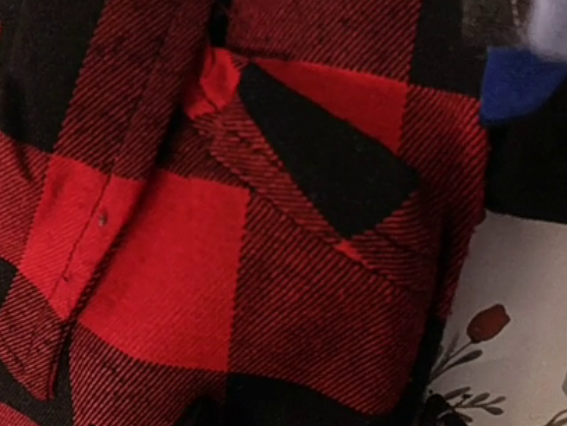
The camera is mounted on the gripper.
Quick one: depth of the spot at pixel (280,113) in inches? 3.1 in, roughly.
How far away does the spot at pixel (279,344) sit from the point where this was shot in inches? Roughly 3.1 in from the viewpoint.
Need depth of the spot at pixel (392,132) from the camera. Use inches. Roughly 3.1 in.
